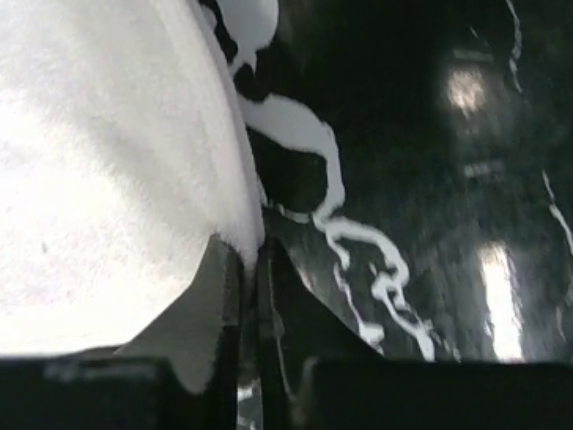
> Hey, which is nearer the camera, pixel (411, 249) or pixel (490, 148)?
pixel (490, 148)
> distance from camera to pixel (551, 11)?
roughly 119 millimeters
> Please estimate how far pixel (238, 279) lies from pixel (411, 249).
roughly 60 millimeters
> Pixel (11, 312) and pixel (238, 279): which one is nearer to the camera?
pixel (238, 279)
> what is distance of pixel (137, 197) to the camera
roughly 149 millimeters
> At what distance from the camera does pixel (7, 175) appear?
roughly 153 millimeters
